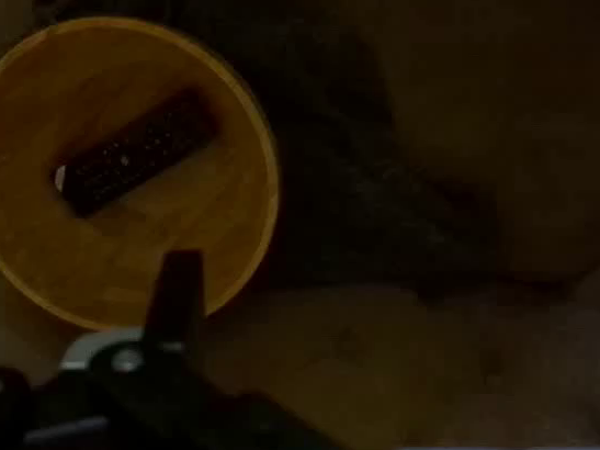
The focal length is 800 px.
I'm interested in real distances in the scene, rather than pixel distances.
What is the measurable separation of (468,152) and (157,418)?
0.77 metres

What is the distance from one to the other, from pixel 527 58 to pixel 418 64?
0.11 m

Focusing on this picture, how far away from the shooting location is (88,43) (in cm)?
67.7

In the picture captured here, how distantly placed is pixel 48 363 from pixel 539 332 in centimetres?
49.9

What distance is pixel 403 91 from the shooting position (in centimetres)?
82.0

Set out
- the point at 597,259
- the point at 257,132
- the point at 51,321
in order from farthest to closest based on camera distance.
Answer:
the point at 597,259
the point at 51,321
the point at 257,132

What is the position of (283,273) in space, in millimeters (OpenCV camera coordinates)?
(-18, 51, 848)

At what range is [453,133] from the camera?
833 mm

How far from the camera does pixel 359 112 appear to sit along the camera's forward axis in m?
0.79

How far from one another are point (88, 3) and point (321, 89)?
228mm

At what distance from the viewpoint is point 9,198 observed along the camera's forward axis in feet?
2.46

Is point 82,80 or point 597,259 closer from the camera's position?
point 82,80

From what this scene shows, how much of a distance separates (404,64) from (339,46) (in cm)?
7.8

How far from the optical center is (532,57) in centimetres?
79.4

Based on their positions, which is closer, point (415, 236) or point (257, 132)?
point (257, 132)

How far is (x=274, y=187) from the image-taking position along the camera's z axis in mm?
681

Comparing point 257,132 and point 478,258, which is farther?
point 478,258

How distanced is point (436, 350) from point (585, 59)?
1.077 feet

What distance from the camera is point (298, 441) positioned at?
0.300 feet

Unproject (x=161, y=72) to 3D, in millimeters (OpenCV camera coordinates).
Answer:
(-130, -143, 743)

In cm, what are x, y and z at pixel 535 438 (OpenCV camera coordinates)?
(21.8, 19.7, 76.9)

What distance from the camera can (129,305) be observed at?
0.74 m

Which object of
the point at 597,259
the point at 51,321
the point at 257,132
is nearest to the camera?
the point at 257,132
